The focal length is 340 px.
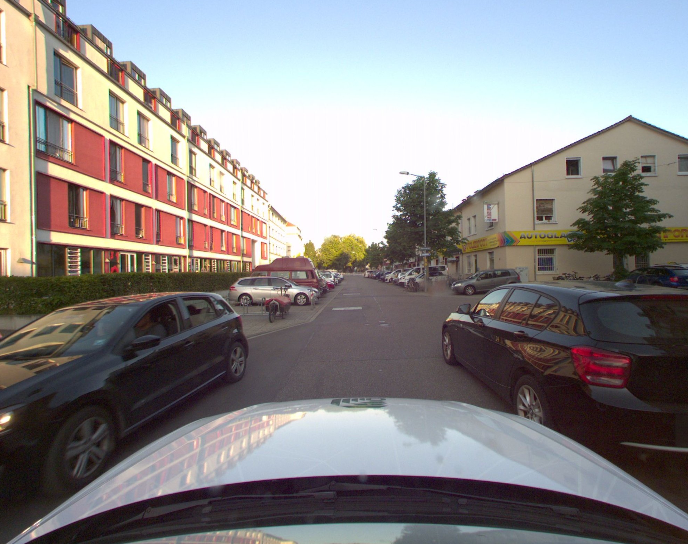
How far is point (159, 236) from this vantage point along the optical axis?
27559 millimetres

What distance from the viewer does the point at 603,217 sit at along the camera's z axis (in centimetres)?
1844

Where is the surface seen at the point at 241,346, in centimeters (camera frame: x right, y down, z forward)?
(-158, 114, 528)

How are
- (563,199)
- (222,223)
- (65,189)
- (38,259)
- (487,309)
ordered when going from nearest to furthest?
(487,309) < (38,259) < (65,189) < (563,199) < (222,223)

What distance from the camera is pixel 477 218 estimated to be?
96.4 feet

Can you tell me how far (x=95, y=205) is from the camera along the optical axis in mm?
20953

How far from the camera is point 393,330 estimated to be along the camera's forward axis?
8665 mm

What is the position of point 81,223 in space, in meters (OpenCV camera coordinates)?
(-15.24, -2.80, 20.15)

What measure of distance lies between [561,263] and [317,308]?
18.7 m

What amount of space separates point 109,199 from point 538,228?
29008 mm

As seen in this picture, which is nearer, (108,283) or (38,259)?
(108,283)

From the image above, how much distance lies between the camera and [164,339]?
11.8ft

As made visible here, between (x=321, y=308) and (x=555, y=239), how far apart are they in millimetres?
18202

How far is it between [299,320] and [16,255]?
47.7 feet

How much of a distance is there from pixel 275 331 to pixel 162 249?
22640mm

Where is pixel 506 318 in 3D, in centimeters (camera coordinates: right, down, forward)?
(189, 53, 388)

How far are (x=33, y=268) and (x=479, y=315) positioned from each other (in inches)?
820

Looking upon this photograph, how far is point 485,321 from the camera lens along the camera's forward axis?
156 inches

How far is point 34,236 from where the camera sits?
1680cm

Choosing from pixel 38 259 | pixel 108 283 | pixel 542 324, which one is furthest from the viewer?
pixel 38 259

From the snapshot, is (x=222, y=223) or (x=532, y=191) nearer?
(x=532, y=191)

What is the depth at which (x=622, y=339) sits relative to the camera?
2360 millimetres
